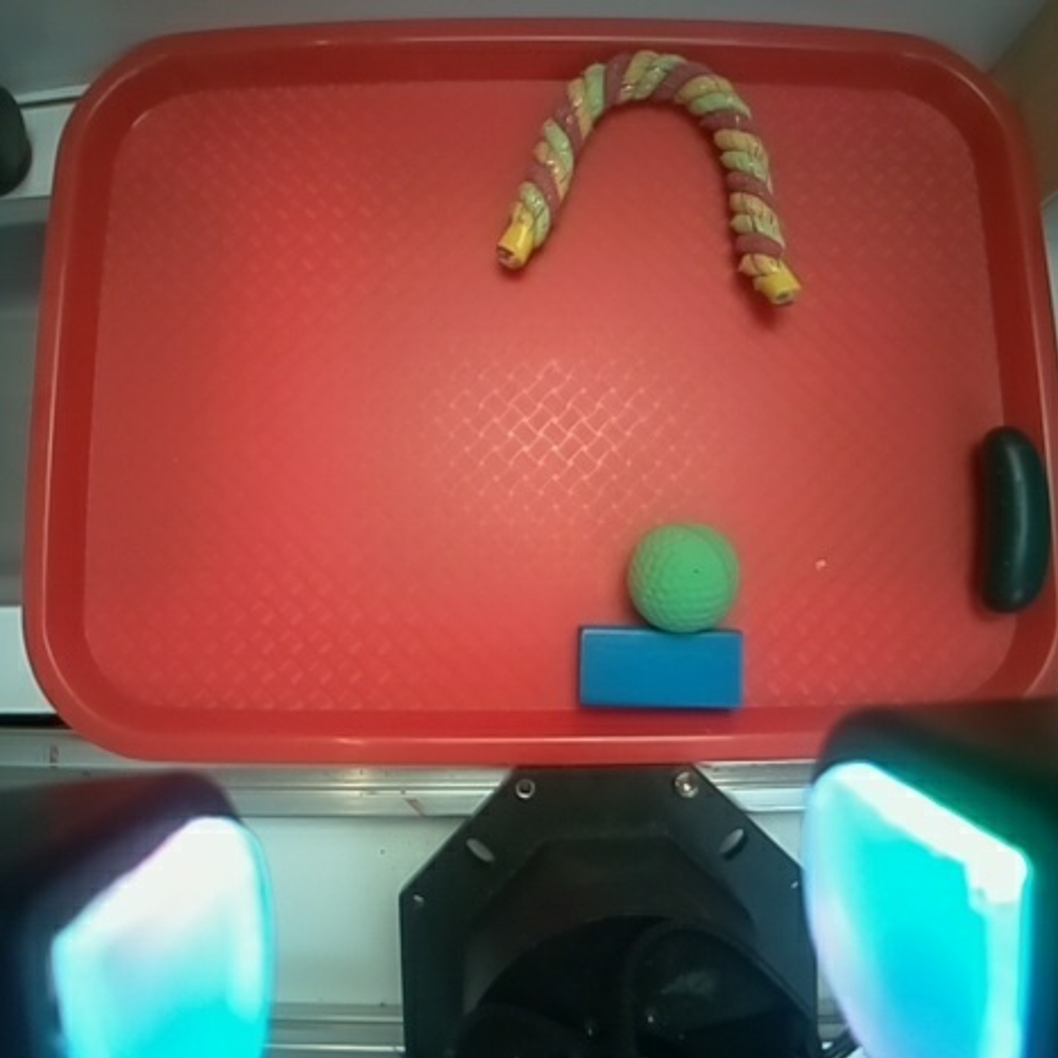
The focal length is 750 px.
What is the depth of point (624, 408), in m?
0.30
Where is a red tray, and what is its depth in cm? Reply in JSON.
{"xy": [309, 454], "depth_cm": 30.0}
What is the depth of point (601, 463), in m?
0.30
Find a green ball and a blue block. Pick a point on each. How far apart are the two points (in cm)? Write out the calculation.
Green ball: pixel (683, 576), depth ≈ 27.9 cm
Blue block: pixel (660, 669), depth ≈ 28.4 cm
Difference across the image ≈ 3.6 cm
Depth difference = 28.4 - 27.9 = 0.5 cm
Total distance = √(difference across the image² + depth difference²) = √(3.6² + 0.5²) = 3.6 cm
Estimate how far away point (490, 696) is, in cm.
29.3
